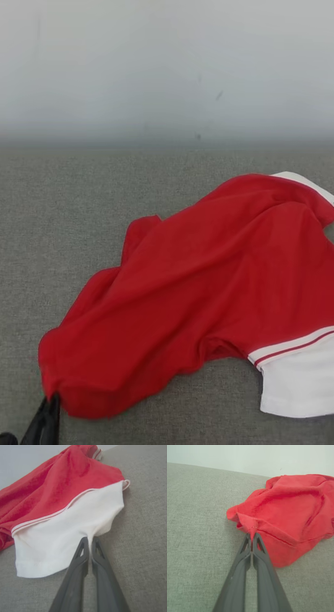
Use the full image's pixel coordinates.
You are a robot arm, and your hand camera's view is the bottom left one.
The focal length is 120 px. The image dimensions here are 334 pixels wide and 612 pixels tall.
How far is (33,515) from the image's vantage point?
0.622 ft

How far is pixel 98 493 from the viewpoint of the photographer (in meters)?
0.148

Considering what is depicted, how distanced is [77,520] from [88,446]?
0.609 feet

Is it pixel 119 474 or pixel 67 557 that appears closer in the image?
pixel 67 557

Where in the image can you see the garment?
(64,530)

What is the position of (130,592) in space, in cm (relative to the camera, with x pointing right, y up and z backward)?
(4.0, -5.4, -9.8)

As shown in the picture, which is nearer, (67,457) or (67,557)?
(67,557)

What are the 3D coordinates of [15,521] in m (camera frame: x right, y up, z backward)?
(-0.105, 0.011, -0.199)

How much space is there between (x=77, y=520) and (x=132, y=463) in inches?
5.87

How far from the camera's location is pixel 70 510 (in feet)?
0.501

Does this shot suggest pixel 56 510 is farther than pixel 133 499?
Yes

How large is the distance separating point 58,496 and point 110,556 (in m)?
0.130

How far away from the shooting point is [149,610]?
0.085m

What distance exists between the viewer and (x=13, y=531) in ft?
0.522

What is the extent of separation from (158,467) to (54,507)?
0.164m

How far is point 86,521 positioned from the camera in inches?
5.68

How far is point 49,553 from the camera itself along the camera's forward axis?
0.146m

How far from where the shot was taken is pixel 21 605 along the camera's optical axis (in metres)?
0.135
